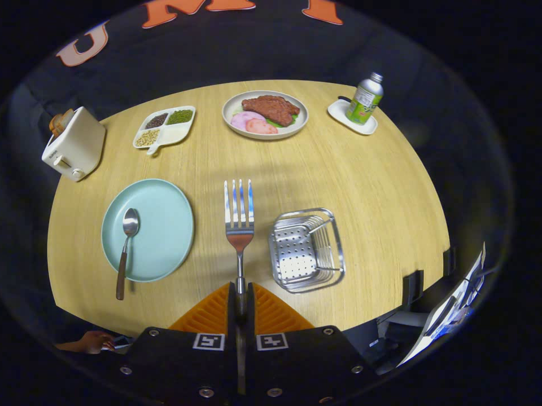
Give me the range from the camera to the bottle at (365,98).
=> 0.346 meters
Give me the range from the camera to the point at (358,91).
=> 0.345 meters
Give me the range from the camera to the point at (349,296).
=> 0.261 meters
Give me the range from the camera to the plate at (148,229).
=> 0.282 meters
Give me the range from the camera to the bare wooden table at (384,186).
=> 0.353 meters
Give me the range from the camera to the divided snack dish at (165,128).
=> 0.377 meters
